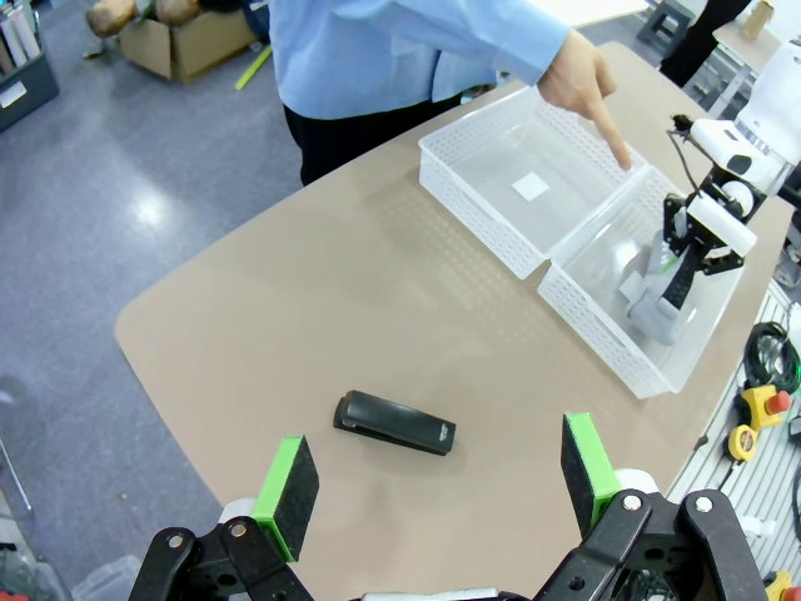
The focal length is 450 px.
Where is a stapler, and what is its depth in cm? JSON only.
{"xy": [393, 422], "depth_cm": 41.2}
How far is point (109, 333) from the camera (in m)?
1.335
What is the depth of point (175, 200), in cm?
159.8
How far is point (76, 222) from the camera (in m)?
1.500
